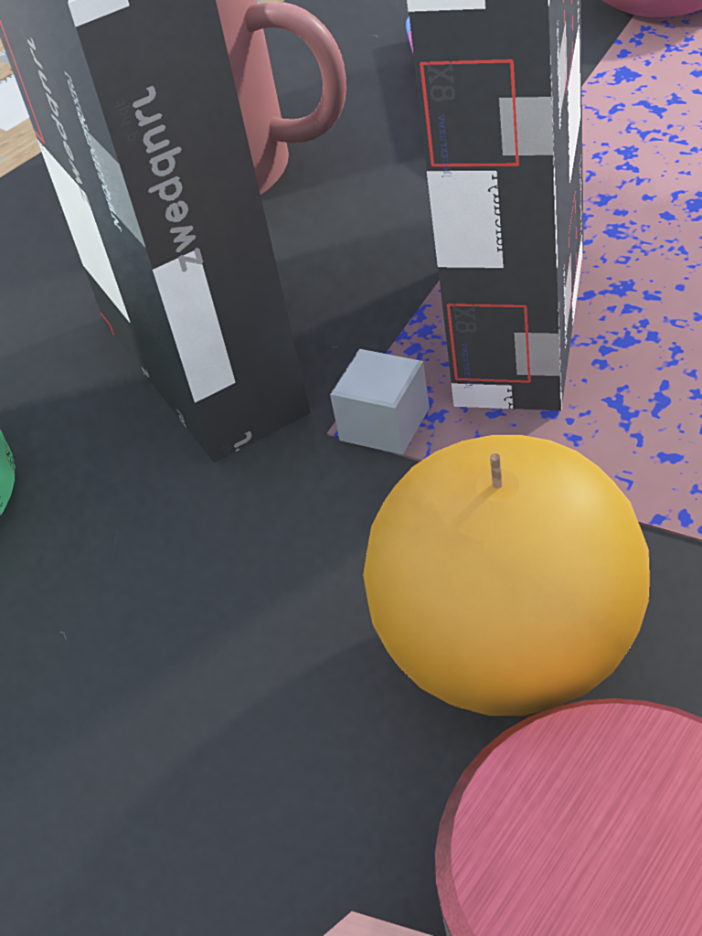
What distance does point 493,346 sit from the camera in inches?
16.21

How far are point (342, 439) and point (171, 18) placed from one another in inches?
6.04

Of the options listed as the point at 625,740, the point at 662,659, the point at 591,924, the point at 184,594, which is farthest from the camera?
the point at 184,594

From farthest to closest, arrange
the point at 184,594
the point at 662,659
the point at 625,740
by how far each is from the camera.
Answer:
the point at 184,594 > the point at 662,659 > the point at 625,740

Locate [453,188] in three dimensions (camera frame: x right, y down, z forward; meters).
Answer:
(0.030, -0.083, 0.370)

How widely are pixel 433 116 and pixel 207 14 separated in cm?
6.8

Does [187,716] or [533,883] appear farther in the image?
[187,716]

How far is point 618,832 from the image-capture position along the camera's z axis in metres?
0.28

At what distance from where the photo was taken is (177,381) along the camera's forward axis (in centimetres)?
42.3

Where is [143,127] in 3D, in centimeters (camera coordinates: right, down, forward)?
(-5.7, -9.4, 34.7)

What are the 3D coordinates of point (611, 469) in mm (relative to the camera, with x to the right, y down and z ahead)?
(85, 0, 406)

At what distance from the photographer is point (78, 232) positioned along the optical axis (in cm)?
45.6

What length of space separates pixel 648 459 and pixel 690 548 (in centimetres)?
3.9

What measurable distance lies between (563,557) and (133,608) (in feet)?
0.50

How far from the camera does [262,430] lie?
17.23 inches

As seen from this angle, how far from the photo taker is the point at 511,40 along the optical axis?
33.3 centimetres

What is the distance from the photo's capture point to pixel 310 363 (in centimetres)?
46.5

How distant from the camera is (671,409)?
0.42 metres

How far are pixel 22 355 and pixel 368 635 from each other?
8.01 inches

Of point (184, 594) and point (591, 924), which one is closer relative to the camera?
point (591, 924)

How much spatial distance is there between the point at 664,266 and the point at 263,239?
168mm

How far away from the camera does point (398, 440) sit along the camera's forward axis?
1.370 ft
